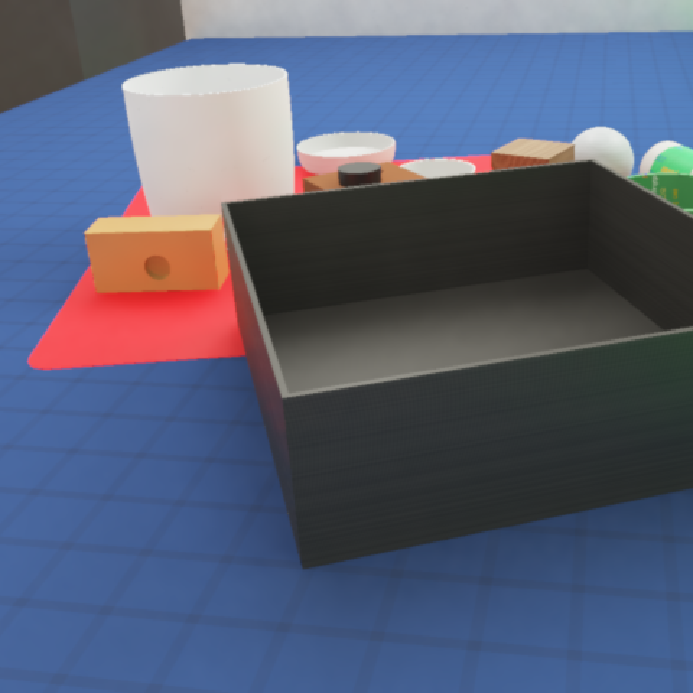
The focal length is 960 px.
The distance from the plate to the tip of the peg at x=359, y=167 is 0.012 m.
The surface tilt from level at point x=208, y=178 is 87°.
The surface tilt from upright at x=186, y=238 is 1°.
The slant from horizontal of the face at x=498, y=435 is 90°.
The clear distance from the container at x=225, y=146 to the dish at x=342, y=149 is 0.099 m.
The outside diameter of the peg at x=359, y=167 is 0.033 m.
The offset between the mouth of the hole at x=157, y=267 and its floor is 0.007 m.
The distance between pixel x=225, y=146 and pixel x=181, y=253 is 0.096 m.
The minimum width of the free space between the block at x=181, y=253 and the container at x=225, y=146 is 0.041 m.
